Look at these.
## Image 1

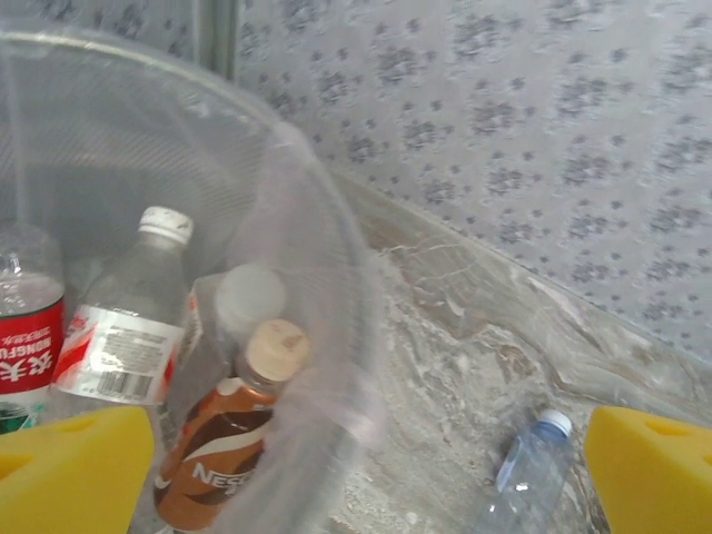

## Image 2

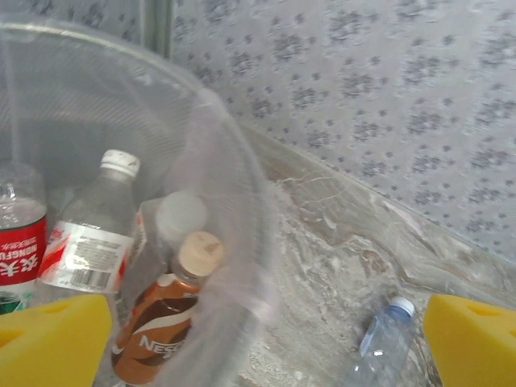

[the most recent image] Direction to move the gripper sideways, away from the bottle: right.
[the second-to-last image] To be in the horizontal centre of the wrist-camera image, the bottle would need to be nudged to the right.
